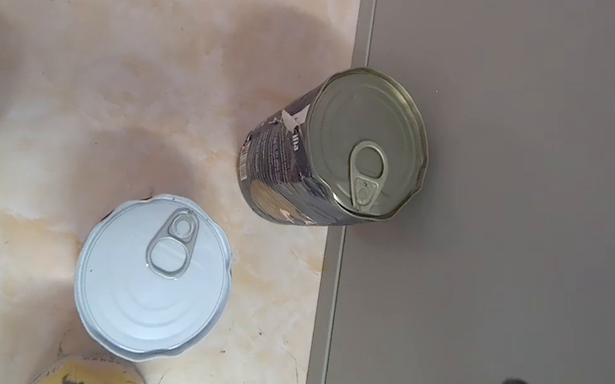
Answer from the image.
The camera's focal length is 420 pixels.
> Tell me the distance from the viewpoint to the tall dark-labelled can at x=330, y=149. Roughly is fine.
The depth is 208 mm.
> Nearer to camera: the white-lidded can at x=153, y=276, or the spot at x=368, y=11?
The white-lidded can at x=153, y=276 is the nearer one.
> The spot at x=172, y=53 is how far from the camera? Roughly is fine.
Maybe 277 mm.
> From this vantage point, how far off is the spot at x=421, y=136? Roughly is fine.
I'd say 230 mm.
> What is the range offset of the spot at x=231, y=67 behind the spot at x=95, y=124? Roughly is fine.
About 44 mm further away.
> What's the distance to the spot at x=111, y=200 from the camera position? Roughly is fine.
That's 253 mm.
